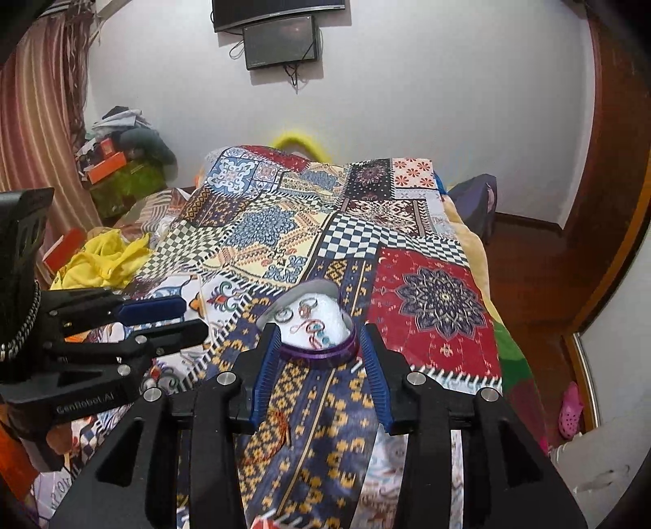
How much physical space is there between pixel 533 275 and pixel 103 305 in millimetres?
1721

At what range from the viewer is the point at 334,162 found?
1411mm

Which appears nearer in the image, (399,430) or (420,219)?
(399,430)

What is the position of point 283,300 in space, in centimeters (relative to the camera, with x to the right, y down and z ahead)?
(-3.8, 3.5, 27.7)

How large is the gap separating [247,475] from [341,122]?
1.49 m

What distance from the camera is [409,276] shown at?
1.017 feet

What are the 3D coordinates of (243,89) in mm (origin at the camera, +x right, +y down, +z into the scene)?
(-436, -1048, 1150)

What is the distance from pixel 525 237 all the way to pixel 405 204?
57.06 inches

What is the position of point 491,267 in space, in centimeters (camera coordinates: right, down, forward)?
(95.7, -0.7, 115.0)

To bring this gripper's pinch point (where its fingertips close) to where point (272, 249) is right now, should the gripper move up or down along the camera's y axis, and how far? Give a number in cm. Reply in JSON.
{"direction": "up", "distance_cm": 6.8}

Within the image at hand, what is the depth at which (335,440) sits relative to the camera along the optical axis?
0.556 feet

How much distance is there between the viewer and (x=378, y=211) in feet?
2.01

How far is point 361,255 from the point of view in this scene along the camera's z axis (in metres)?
0.35

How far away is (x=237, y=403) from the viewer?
0.07 meters

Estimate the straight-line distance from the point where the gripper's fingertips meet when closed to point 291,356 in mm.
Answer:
115

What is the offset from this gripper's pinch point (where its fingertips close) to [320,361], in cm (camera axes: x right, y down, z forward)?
(0.1, 4.9, 9.2)

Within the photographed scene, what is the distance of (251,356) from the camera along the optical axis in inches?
3.62

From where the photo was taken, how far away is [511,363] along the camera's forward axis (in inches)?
7.83

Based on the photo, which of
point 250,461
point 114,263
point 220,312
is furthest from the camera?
point 114,263

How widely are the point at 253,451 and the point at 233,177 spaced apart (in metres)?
0.66

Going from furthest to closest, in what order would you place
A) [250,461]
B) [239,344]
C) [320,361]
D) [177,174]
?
[177,174] > [239,344] > [320,361] > [250,461]

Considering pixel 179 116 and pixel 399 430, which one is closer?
pixel 399 430

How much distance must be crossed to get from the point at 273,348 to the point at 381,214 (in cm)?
55.6

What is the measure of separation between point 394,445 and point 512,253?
1597mm

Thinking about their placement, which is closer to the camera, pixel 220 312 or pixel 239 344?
pixel 239 344

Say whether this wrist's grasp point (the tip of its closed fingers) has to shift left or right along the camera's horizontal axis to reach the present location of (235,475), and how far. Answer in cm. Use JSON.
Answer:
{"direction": "left", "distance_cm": 2.2}

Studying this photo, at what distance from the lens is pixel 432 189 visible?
2.071 feet
